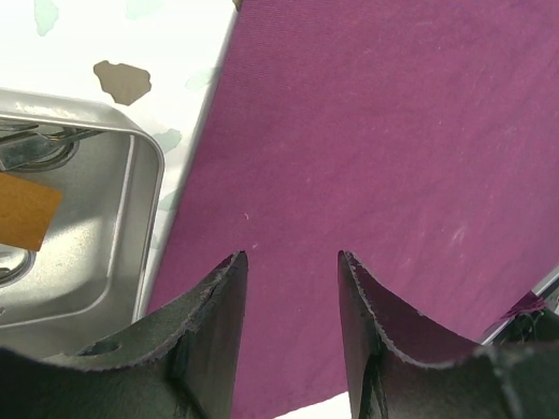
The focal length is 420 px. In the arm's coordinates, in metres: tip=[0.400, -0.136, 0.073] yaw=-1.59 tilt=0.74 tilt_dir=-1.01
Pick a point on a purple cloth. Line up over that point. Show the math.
Purple cloth: pixel (403, 115)
Going straight down, the gripper lands at: (218, 193)
Offset right in the picture ≈ 0.123 m
Offset up in the picture ≈ 0.014 m
Picture right, in the arm's axes = (cos(yaw), sin(yaw)) = (cos(-1.59), sin(-1.59)) = (-0.019, -1.000)
Picture up, in the arm's axes = (-sin(yaw), cos(yaw)) = (1.000, -0.019)
Move = offset right · picture right + offset up · picture up = 0.123 · (-0.019, -1.000) + 0.014 · (1.000, -0.019) = (0.012, -0.123) m
Goal = tip + move = (0.400, -0.136) + (0.012, -0.123) = (0.412, -0.259) m
Length of the move = √(0.012² + (-0.123)²) = 0.124 m
Lined up to begin with (within 0.02 m)? 0.124 ≥ 0.02, so no
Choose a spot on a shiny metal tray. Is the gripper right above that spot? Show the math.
Shiny metal tray: pixel (65, 295)
Going straight down, the gripper lands at: (218, 193)
Offset right in the picture ≈ -0.069 m
Offset up in the picture ≈ -0.025 m
Picture right, in the arm's axes = (cos(yaw), sin(yaw)) = (cos(-1.59), sin(-1.59)) = (-0.019, -1.000)
Picture up, in the arm's axes = (-sin(yaw), cos(yaw)) = (1.000, -0.019)
Move = offset right · picture right + offset up · picture up = -0.069 · (-0.019, -1.000) + (-0.025) · (1.000, -0.019) = (-0.024, 0.069) m
Goal = tip + move = (0.400, -0.136) + (-0.024, 0.069) = (0.376, -0.067) m
Length of the move = √((-0.024)² + 0.069²) = 0.073 m
Lined up (within 0.02 m)? 0.073 ≥ 0.02, so no
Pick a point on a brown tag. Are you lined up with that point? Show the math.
Brown tag: pixel (10, 210)
Going straight down, the gripper lands at: (218, 193)
Offset right in the picture ≈ -0.075 m
Offset up in the picture ≈ 0.021 m (as if seen from straight overhead; perspective puts the point's pixel below the landing spot)
Picture right, in the arm's axes = (cos(yaw), sin(yaw)) = (cos(-1.59), sin(-1.59)) = (-0.019, -1.000)
Picture up, in the arm's axes = (-sin(yaw), cos(yaw)) = (1.000, -0.019)
Move = offset right · picture right + offset up · picture up = -0.075 · (-0.019, -1.000) + 0.021 · (1.000, -0.019) = (0.022, 0.075) m
Goal = tip + move = (0.400, -0.136) + (0.022, 0.075) = (0.422, -0.061) m
Length of the move = √(0.022² + 0.075²) = 0.078 m
Lined up (within 0.02 m)? 0.078 ≥ 0.02, so no
